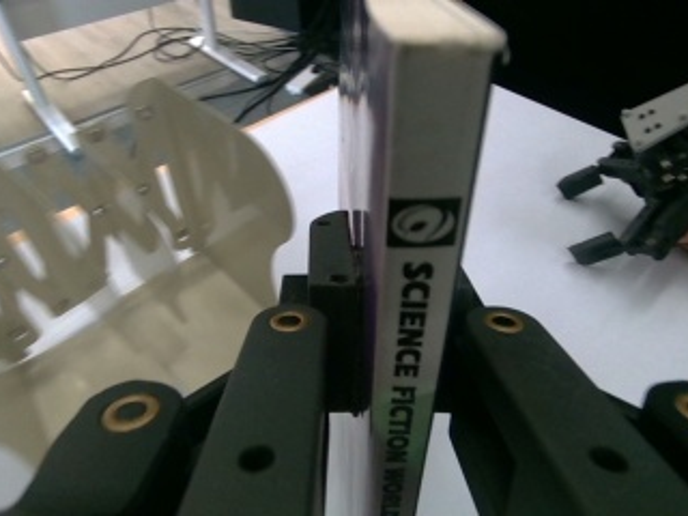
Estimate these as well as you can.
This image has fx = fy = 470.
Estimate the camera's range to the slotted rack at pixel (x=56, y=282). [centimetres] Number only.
33.4
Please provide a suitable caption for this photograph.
A robotic gripper holds a book upright above a white table, beside a beige slotted rack.
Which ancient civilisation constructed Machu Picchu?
The Inca civilisation.
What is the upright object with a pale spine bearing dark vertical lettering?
It is a book.
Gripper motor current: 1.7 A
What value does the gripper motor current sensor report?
The gripper motor current sensor reports 1.7 A.
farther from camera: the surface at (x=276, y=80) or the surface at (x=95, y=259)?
surface at (x=276, y=80)
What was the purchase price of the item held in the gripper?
Cannot be determined from the photo.
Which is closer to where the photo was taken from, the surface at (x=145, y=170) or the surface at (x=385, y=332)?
surface at (x=385, y=332)
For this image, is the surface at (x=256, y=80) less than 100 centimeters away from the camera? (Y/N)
N
